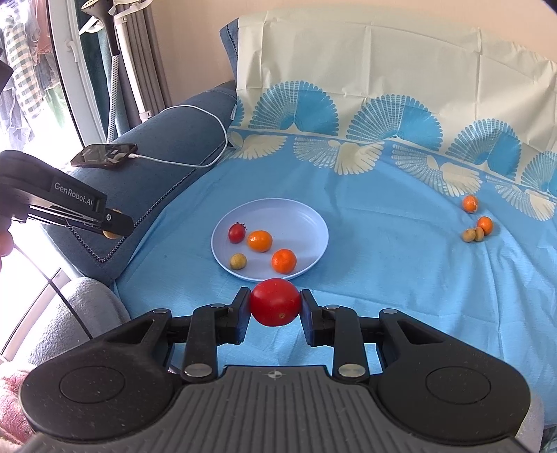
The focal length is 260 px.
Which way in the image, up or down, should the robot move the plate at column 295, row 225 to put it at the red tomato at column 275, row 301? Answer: down
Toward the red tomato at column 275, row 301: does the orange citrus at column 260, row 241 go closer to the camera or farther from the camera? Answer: closer
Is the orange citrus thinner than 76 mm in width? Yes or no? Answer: yes
